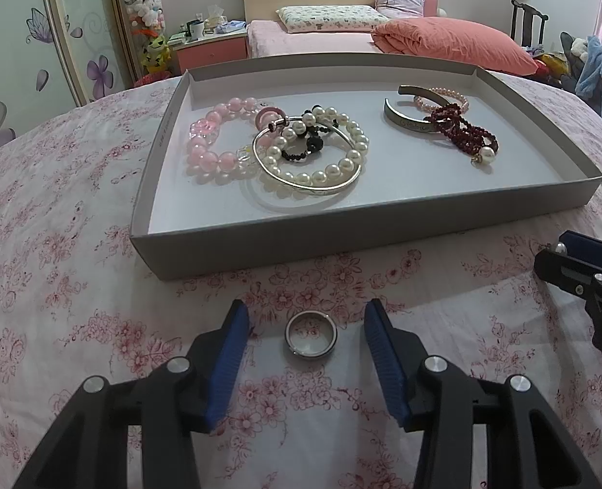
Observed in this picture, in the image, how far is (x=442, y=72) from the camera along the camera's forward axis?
26.6cm

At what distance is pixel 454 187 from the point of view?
0.175m

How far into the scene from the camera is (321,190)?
163 mm

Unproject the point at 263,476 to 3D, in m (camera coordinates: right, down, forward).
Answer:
(-0.015, 0.087, 0.086)

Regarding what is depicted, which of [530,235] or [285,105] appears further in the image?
[285,105]

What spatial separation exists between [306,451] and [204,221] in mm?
125

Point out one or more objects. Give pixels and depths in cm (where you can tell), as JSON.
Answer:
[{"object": "pearl", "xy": [466, 139], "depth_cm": 19.9}, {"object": "grey tray", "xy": [357, 231], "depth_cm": 13.1}, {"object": "silver ring", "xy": [311, 340]}, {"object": "pink floral cloth", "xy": [42, 285]}, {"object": "metal cuff", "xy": [406, 120], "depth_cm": 21.1}, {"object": "silver bangle", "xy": [309, 161]}]

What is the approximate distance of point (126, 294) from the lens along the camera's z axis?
0.438 ft

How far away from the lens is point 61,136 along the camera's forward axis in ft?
0.825

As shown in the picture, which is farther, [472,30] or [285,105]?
[472,30]

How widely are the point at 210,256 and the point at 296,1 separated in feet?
7.147

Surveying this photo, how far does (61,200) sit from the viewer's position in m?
0.180

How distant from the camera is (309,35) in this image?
134.0cm

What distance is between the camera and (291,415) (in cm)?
10.2

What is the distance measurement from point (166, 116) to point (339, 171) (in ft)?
0.412

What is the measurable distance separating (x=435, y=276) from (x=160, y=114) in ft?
0.894

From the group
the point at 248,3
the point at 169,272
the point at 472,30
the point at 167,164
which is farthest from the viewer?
the point at 248,3

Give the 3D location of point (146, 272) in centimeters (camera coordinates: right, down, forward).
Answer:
(-8.1, 1.5, 14.1)
